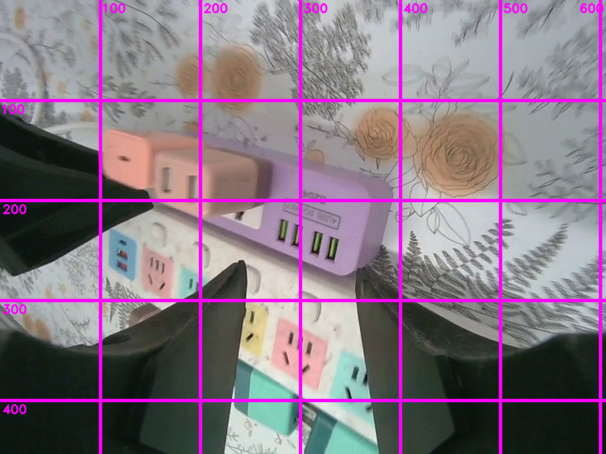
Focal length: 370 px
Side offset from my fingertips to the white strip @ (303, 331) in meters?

0.001 metres to the right

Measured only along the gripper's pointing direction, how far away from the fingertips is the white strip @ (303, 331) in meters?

0.008 metres

